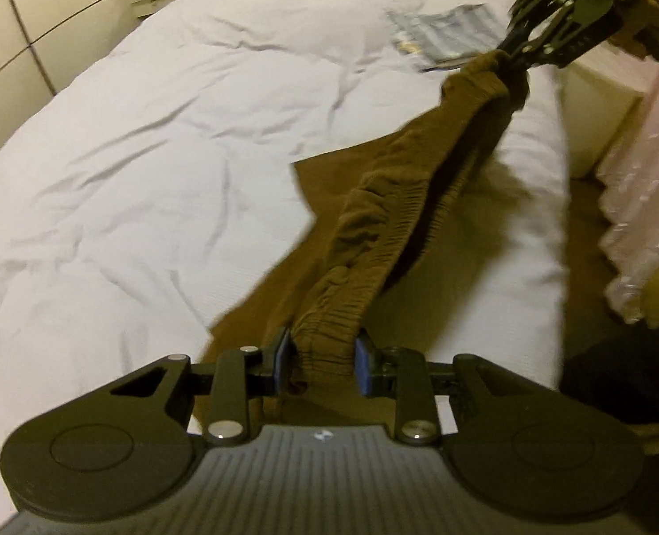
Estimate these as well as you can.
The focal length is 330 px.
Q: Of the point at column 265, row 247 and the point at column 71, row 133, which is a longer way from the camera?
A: The point at column 71, row 133.
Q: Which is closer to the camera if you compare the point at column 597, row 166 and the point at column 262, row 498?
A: The point at column 262, row 498.
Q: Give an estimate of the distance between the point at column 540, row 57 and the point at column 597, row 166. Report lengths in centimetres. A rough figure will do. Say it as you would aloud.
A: One hundred thirty-five centimetres.
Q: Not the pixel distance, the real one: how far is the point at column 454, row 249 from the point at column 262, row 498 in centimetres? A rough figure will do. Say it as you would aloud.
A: Thirty-two centimetres.
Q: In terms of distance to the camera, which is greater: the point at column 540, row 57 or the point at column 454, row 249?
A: The point at column 454, row 249.
